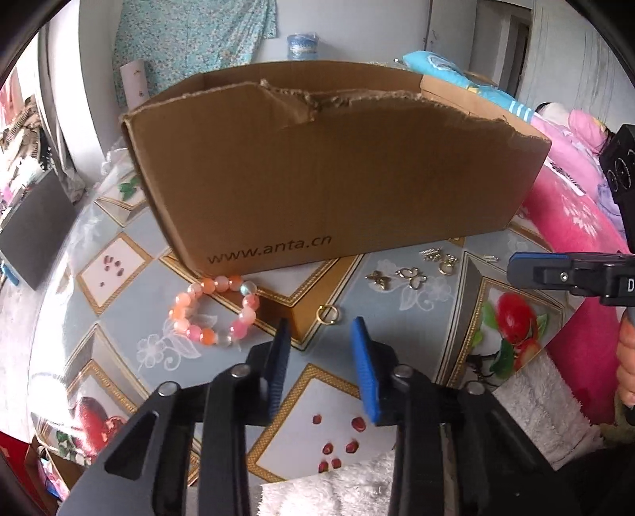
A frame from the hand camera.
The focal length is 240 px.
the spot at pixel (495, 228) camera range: 7.5 inches
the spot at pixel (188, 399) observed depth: 2.6 inches
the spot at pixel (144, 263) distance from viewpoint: 6.2 inches
